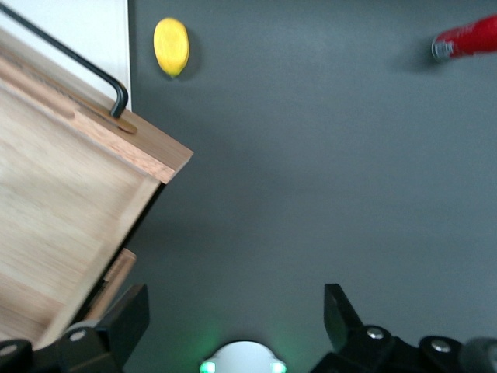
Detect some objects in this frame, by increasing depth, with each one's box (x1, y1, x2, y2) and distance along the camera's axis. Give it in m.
- wooden drawer: [0, 32, 192, 348], 0.333 m
- red soda can: [432, 15, 497, 61], 0.409 m
- yellow mango: [154, 18, 189, 77], 0.473 m

